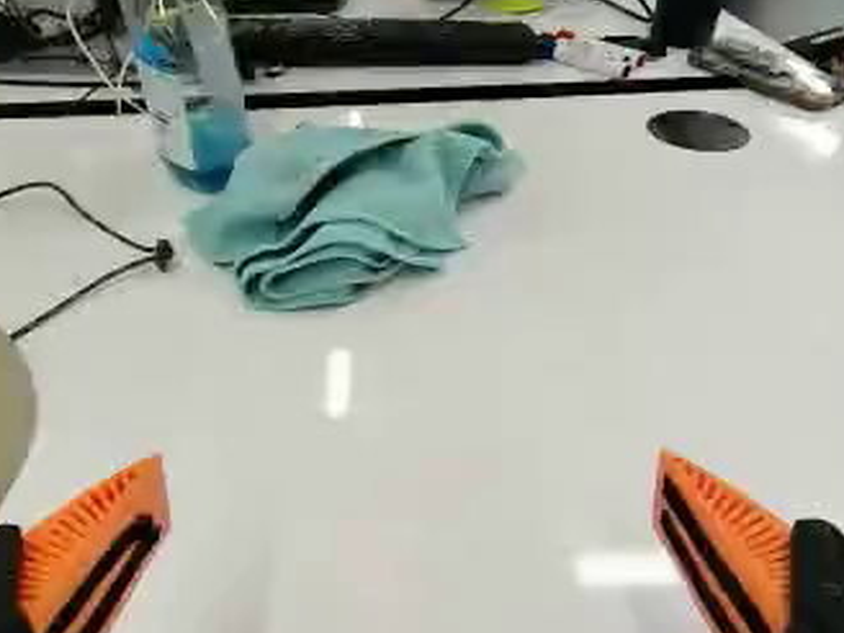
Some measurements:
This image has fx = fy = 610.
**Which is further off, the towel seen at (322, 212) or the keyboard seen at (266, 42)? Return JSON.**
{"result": "keyboard"}

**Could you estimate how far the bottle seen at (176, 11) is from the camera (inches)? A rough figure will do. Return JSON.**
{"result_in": 17}

